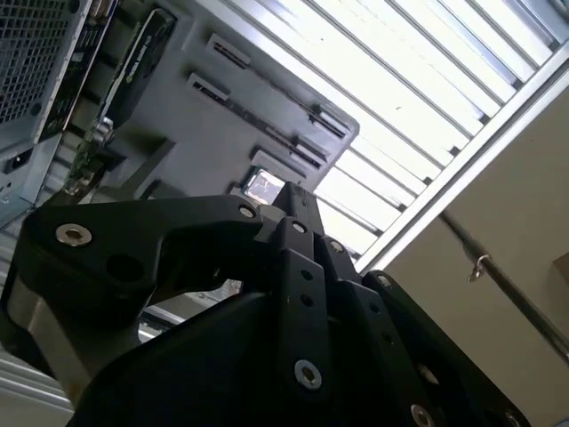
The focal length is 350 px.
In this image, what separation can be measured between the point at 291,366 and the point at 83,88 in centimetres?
35.1

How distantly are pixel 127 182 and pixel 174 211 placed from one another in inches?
6.88

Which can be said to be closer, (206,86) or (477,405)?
(477,405)

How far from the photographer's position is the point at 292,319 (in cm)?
7.4

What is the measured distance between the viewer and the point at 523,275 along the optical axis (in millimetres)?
1326

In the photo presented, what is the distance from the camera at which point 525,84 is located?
12.99 inches

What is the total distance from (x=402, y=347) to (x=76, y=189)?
292 mm

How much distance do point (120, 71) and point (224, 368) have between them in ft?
0.795

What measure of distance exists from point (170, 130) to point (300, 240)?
26.7cm

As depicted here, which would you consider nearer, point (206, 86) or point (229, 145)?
point (206, 86)

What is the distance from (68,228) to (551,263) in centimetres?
156.9

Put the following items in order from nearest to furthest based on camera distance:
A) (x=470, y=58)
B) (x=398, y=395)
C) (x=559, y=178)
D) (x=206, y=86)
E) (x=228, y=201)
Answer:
(x=398, y=395)
(x=228, y=201)
(x=206, y=86)
(x=470, y=58)
(x=559, y=178)

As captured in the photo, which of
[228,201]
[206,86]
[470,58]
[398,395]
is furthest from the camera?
[470,58]

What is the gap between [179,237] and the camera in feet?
0.297

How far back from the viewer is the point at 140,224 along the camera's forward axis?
0.084m

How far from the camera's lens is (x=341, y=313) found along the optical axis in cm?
9.4

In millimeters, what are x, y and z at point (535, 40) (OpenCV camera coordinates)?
(227, -156, 314)

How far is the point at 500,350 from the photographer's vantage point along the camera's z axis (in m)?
1.360

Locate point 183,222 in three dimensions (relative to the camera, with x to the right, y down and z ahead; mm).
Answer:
(-26, 3, 92)

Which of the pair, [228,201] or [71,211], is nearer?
[71,211]

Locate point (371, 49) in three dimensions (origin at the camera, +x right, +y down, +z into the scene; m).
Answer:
(0.079, -0.147, 0.315)

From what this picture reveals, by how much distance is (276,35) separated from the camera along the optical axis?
0.307 m

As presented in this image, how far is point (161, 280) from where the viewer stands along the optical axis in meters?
0.093
